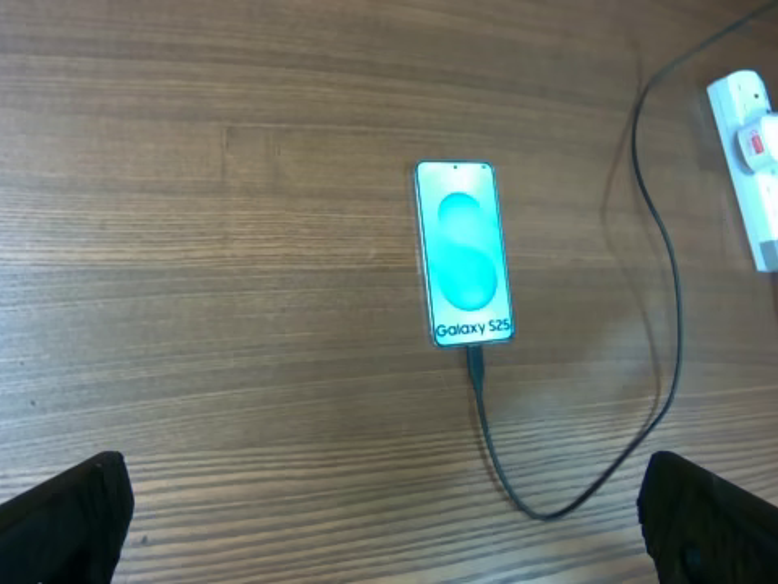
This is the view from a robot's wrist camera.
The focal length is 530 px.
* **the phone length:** 14.5 centimeters
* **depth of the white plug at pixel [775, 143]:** 48.9 centimeters
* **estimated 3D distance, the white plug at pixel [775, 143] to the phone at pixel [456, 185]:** 32.3 centimeters
